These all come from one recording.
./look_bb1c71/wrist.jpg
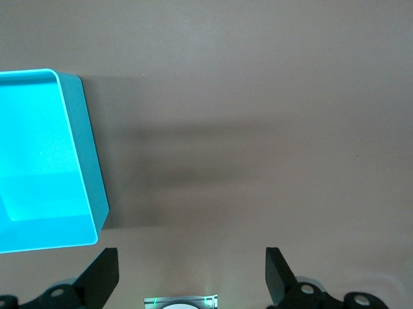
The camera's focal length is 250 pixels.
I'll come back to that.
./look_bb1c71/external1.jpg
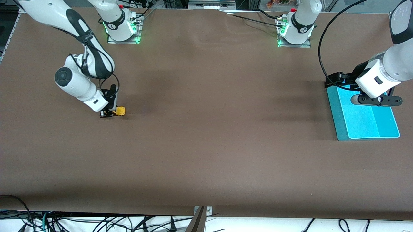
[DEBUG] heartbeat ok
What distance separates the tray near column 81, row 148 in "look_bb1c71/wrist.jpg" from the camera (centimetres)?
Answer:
44.1
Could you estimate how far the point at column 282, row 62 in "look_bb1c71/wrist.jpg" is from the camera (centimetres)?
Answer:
48.7
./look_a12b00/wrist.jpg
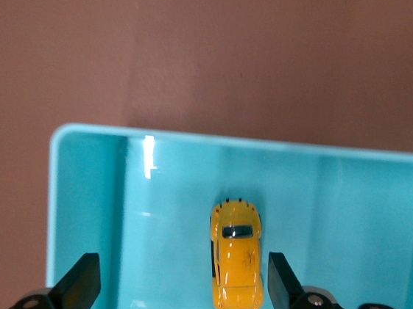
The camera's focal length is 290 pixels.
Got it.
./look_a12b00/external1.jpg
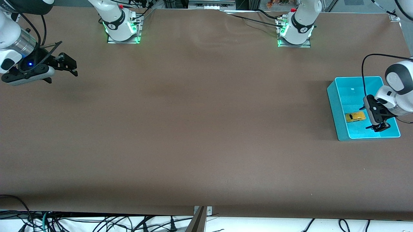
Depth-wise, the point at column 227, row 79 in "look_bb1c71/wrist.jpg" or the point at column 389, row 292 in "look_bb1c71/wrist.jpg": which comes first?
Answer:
point at column 227, row 79 in "look_bb1c71/wrist.jpg"
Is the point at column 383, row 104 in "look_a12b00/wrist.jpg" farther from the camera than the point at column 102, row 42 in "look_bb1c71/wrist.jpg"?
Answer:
no
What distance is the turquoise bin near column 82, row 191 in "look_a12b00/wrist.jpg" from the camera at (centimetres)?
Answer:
21.0
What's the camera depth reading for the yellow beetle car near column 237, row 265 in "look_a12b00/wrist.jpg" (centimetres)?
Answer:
23.2
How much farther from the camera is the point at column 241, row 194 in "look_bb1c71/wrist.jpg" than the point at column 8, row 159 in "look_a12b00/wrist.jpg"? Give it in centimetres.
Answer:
31.2
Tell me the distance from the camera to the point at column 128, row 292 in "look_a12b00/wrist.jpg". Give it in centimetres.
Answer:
28.2
